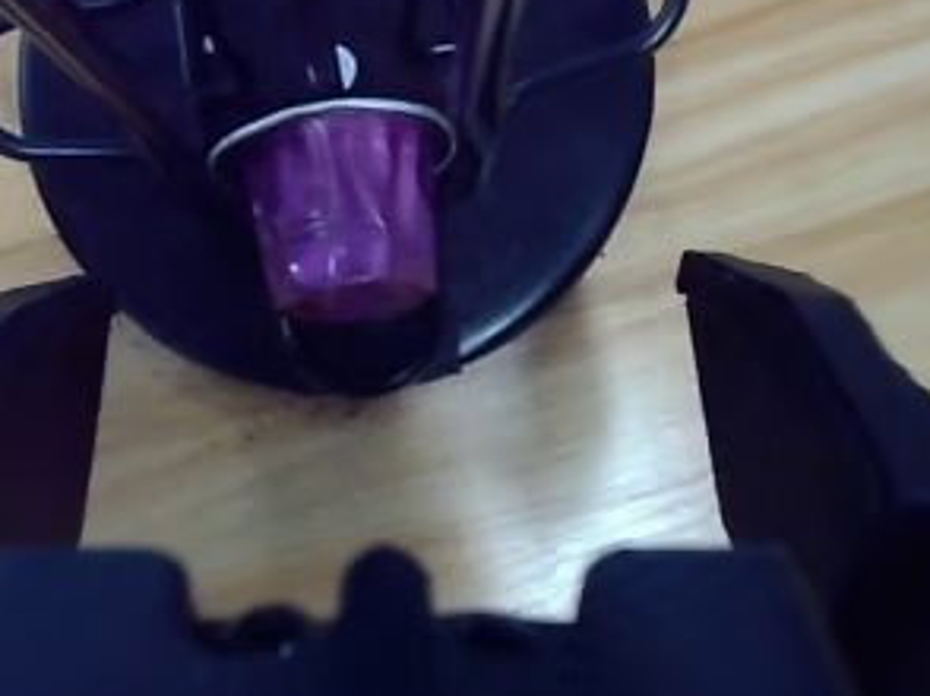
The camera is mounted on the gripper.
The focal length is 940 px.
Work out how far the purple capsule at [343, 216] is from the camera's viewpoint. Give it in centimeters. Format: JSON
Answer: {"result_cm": 12.9}
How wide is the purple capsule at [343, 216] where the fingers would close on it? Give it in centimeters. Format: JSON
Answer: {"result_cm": 2.6}
